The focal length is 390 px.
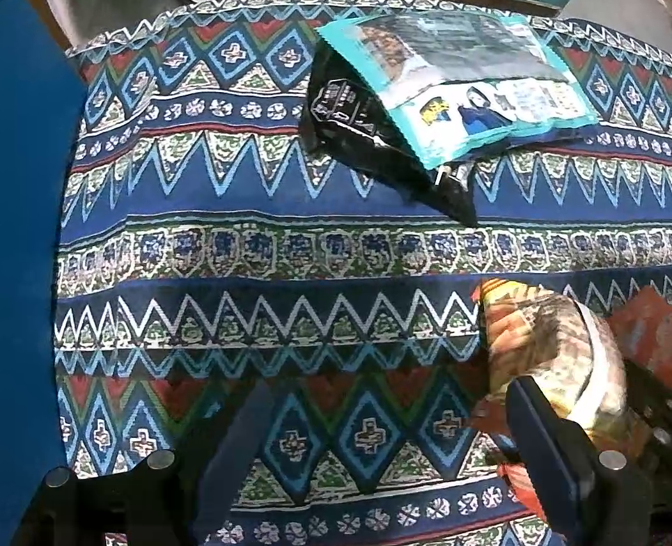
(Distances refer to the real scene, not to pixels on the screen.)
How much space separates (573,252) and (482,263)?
0.061 m

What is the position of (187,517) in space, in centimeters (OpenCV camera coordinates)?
(-3.1, 4.8, 6.3)

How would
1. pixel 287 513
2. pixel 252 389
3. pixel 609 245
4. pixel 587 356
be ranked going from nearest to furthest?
pixel 252 389
pixel 587 356
pixel 287 513
pixel 609 245

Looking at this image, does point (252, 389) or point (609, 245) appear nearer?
point (252, 389)

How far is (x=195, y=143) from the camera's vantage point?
7.22 inches

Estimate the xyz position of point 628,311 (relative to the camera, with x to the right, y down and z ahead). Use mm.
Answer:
(163, 22, 175)

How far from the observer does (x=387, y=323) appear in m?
0.179

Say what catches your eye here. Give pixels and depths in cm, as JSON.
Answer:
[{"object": "black packet", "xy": [362, 127], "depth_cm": 17.2}, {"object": "patterned tablecloth", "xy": [324, 229], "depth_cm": 18.7}, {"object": "red packet", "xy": [669, 344], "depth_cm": 15.2}, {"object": "yellow packet", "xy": [554, 351], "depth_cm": 13.0}, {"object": "teal snack packet", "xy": [471, 82], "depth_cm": 16.0}]

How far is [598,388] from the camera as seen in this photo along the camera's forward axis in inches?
4.72

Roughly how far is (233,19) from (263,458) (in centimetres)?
24.6

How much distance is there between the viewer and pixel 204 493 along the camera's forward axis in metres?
0.069

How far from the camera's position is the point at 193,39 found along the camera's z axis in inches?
7.89

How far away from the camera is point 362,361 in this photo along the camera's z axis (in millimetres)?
173

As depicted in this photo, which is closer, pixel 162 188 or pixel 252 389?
pixel 252 389

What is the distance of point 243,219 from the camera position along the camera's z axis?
0.586ft

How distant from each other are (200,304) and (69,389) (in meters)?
0.098

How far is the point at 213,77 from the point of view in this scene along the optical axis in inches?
7.64

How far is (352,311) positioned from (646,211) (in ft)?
0.693
